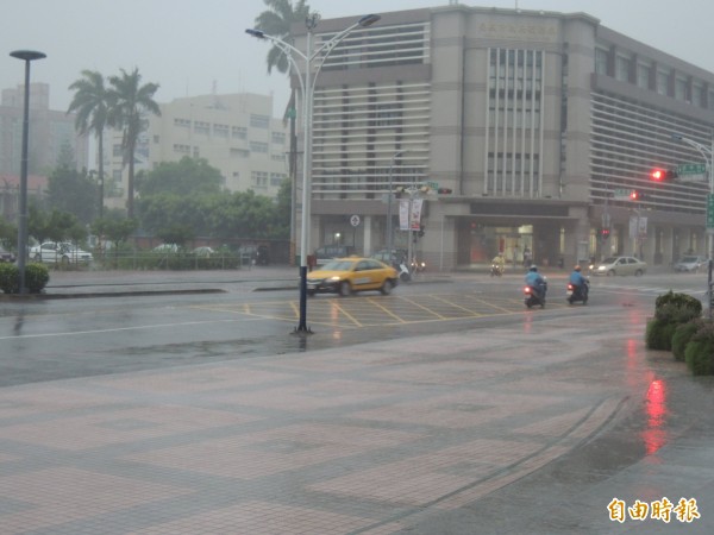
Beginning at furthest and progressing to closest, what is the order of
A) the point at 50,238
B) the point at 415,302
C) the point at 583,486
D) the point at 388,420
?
the point at 50,238, the point at 415,302, the point at 388,420, the point at 583,486

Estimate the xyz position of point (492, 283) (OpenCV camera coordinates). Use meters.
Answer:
(7.29, 0.87, 51.84)

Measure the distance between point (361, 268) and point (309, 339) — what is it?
1659 centimetres

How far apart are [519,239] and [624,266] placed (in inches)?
427

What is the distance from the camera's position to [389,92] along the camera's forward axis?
2864 inches

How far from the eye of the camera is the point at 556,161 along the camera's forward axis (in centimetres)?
7300

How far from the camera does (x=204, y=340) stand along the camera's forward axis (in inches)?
824

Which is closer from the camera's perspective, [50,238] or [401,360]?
[401,360]

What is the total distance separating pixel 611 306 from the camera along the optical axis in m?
36.2

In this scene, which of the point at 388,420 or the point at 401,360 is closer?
the point at 388,420

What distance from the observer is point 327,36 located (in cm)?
7500

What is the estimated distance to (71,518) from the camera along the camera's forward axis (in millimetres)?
7047

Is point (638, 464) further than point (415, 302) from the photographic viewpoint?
No

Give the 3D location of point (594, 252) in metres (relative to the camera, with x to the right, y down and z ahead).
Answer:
(19.43, -1.22, 78.56)

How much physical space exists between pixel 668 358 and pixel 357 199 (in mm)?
56741

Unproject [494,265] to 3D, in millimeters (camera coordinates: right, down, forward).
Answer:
(8997, -117, 62844)

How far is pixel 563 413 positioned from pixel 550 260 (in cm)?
6440

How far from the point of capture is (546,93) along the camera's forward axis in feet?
238

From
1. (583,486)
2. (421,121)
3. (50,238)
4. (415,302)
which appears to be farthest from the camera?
(421,121)

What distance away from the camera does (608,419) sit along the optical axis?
447 inches

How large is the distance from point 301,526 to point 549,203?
67121 mm

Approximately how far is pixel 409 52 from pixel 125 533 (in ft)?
224

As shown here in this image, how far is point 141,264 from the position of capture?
56.3 m
